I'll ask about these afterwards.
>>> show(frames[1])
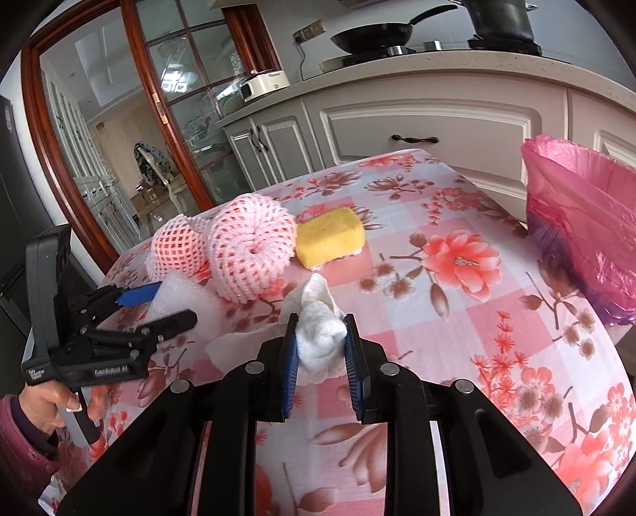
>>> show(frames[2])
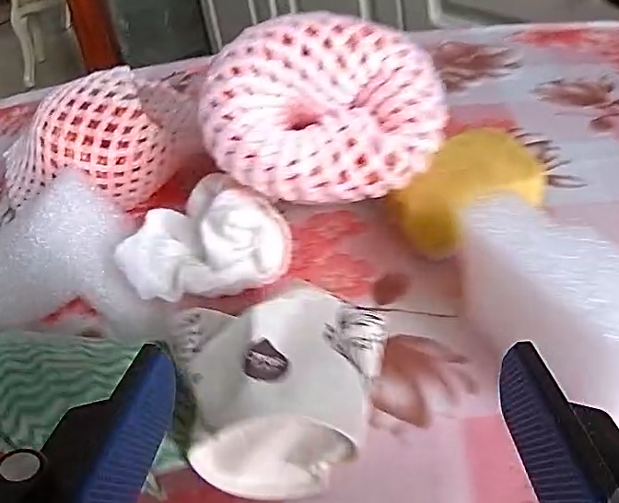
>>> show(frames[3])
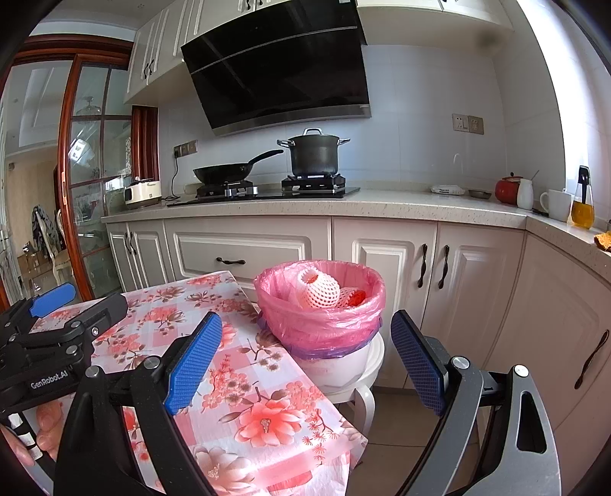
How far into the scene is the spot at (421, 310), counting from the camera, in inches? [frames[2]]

Approximately 8.8 inches.

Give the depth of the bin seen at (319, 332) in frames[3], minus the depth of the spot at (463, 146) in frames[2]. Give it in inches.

4.2 inches.

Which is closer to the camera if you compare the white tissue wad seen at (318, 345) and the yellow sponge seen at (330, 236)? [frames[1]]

The white tissue wad.

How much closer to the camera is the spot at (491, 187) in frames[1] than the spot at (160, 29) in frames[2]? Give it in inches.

44.6 inches.

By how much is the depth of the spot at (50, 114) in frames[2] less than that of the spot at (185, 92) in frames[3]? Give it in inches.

39.9 inches.

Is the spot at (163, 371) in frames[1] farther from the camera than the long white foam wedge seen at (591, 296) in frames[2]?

Yep.

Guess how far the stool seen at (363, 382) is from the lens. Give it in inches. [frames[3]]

Approximately 18.5 inches.

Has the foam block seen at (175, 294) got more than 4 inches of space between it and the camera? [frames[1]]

Yep.

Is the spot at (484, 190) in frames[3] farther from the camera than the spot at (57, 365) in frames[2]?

Yep.

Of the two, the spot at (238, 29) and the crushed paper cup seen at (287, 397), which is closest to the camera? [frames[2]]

The crushed paper cup seen at (287, 397).

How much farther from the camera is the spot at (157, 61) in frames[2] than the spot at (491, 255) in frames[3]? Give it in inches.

42.9 inches.

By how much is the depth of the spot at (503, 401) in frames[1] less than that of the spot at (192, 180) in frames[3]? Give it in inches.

54.5 inches.

